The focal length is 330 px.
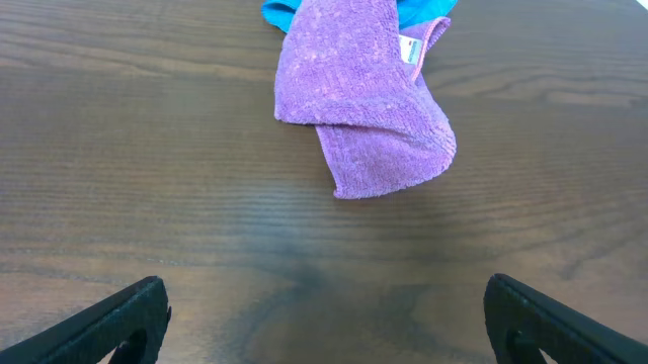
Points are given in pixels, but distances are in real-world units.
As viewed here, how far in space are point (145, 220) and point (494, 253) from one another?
0.763 feet

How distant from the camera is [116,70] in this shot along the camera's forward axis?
275 millimetres

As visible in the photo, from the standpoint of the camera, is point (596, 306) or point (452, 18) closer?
point (596, 306)

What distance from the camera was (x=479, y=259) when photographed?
0.222 m

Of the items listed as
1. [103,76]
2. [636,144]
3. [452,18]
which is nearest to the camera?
[103,76]

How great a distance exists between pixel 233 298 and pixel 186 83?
0.613 ft

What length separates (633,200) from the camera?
27.0 centimetres

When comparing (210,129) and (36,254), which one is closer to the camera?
(36,254)

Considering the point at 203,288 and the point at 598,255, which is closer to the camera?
the point at 203,288

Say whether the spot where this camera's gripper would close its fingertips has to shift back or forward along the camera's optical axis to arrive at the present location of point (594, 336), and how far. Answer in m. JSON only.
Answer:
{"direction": "back", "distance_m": 0.034}

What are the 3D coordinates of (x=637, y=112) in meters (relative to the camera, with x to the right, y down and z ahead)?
(0.329, -0.071, 0.339)

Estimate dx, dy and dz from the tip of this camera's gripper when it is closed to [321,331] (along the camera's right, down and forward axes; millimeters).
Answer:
(0, 50, 89)

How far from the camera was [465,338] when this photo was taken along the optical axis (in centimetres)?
19.2

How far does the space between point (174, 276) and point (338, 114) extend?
149mm

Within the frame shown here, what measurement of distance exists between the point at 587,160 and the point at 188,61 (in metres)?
0.367

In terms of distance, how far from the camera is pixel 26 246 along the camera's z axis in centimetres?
18.8

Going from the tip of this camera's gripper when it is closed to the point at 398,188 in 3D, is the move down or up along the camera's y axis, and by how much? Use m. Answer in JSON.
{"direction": "up", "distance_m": 0.029}

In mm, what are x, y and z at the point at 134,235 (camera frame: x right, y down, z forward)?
(-114, 33, 200)

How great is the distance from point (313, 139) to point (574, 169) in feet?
0.746

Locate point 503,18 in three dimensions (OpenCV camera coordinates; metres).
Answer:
(0.233, -0.207, 0.415)

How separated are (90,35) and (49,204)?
177mm

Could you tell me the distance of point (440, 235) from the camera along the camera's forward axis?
228 mm

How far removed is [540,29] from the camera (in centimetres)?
41.1

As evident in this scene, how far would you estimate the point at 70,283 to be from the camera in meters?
0.180

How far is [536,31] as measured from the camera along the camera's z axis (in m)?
0.406

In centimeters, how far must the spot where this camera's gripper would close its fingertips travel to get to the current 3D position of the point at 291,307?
10.3

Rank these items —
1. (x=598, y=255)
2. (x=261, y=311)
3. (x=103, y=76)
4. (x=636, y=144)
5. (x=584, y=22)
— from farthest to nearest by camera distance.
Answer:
(x=584, y=22), (x=636, y=144), (x=103, y=76), (x=598, y=255), (x=261, y=311)
